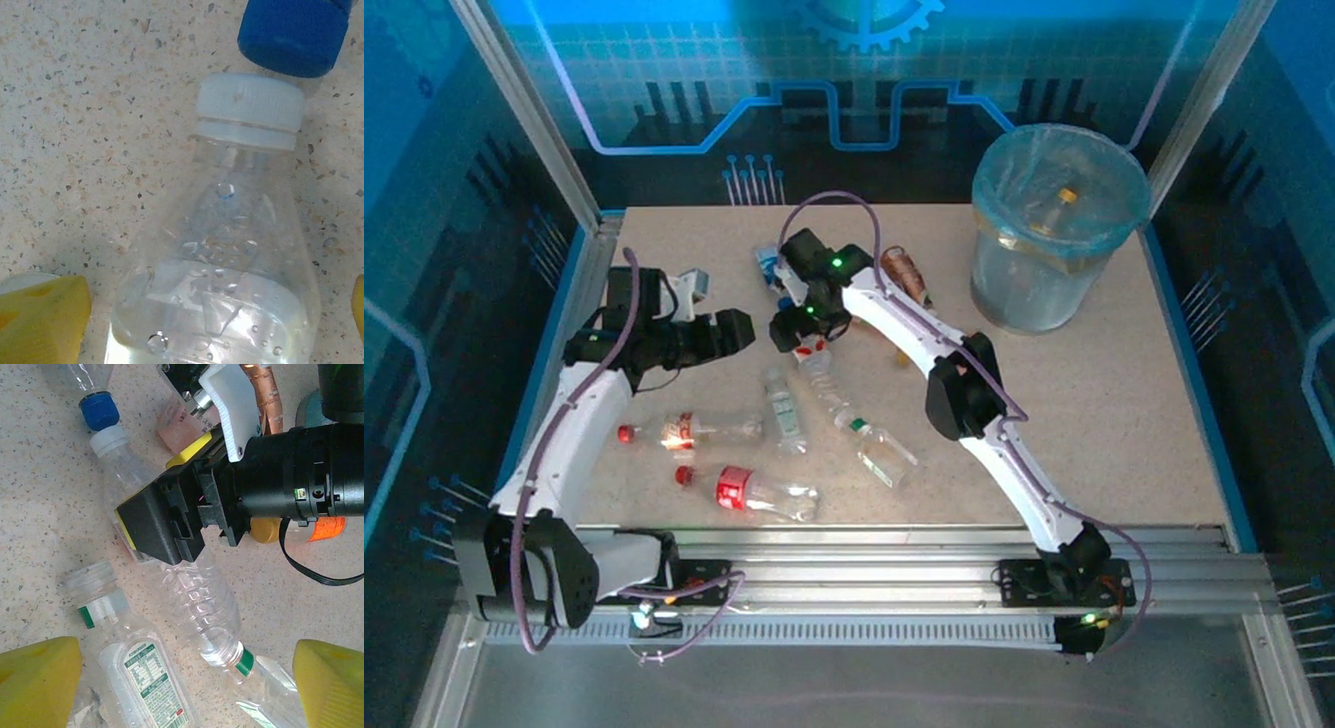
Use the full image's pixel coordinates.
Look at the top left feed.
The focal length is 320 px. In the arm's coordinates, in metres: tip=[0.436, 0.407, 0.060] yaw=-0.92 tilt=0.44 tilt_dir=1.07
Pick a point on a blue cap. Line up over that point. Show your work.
Blue cap: at (296, 20)
Going straight down, the gripper lands at: (220, 290)
Gap right in the picture ≈ 0.022 m
Gap up in the picture ≈ 0.075 m
Picture right, in the arm's axes = (cos(yaw), sin(yaw)) = (cos(-0.92), sin(-0.92)) = (0.606, -0.796)
Picture up, in the arm's axes = (-sin(yaw), cos(yaw)) = (0.796, 0.606)
Move = gap right · picture right + gap up · picture up = 0.022 · (0.606, -0.796) + 0.075 · (0.796, 0.606) = (0.073, 0.028) m
Goal = tip + move = (0.436, 0.407) + (0.073, 0.028) = (0.509, 0.435) m
Length of the move = √(0.073² + 0.028²) = 0.078 m
Lined up before moving (within 0.02 m)? 0.078 ≥ 0.02, so no
